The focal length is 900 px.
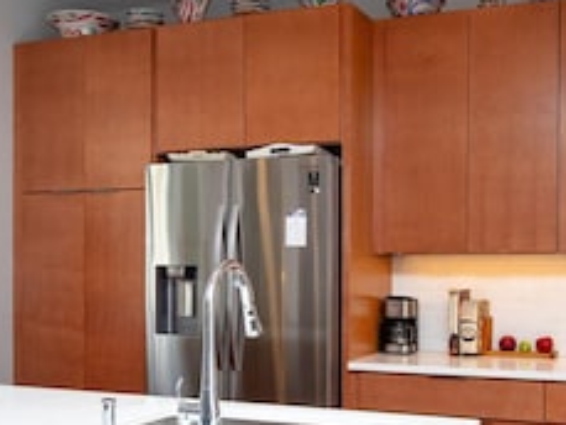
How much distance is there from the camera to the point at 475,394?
3426mm

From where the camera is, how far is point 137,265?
4.14 m

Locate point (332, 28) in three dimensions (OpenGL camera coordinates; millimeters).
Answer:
(207, 752, -3817)

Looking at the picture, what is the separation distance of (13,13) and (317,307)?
211 cm

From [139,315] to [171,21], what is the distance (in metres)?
1.52

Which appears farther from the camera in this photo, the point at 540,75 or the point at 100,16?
the point at 100,16

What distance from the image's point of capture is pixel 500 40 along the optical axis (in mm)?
3755

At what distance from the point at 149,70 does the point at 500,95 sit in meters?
1.58

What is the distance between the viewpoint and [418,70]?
3.91m

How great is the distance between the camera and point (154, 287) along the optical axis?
402 centimetres

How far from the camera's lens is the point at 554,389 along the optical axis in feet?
10.8

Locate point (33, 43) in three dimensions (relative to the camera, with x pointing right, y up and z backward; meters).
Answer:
(-1.20, 0.80, -4.46)

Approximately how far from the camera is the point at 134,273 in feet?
13.6

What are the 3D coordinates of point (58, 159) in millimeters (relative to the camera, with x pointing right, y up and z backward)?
(-1073, 243, -4362)

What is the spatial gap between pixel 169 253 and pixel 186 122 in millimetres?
600

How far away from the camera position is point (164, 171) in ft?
13.3

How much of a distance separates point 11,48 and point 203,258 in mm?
1477

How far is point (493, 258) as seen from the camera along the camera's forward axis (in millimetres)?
4034

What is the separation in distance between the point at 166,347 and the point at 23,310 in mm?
848
